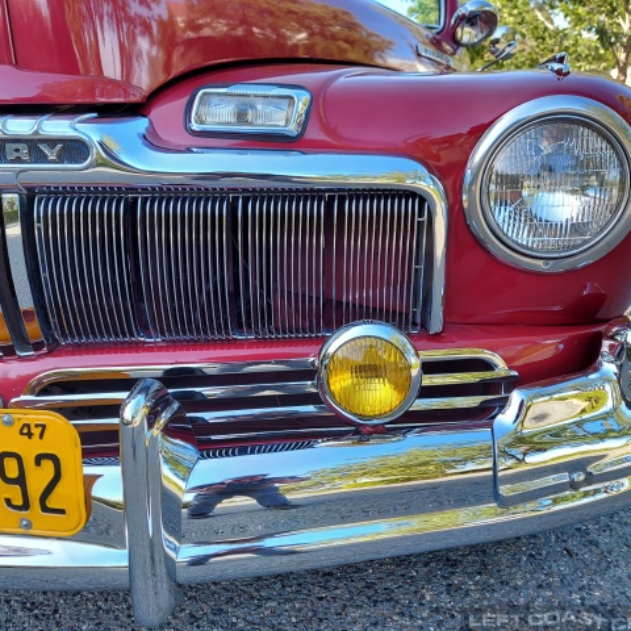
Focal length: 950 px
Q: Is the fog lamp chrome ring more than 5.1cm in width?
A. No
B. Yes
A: B
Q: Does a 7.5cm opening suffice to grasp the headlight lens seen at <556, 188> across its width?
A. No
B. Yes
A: A
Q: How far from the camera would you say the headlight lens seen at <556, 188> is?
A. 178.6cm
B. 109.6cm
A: B
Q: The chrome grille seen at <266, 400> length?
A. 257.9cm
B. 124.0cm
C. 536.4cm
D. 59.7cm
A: D
